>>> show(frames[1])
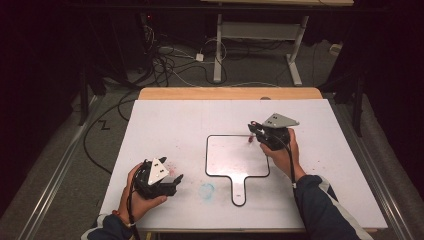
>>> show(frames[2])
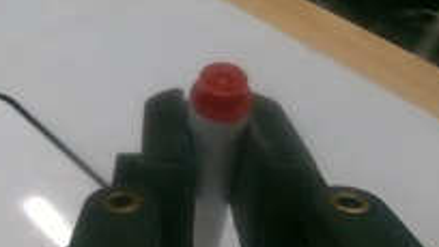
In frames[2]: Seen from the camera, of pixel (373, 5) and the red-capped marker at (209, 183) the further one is pixel (373, 5).
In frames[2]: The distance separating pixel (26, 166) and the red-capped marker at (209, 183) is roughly 13.5cm.
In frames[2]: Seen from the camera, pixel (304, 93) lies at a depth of 29.0cm.
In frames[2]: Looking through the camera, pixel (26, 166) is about 20.0cm away.
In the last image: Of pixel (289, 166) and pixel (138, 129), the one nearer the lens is pixel (289, 166).
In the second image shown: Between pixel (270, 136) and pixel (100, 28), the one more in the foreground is pixel (270, 136).
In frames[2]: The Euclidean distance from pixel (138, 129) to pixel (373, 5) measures 159.6cm.
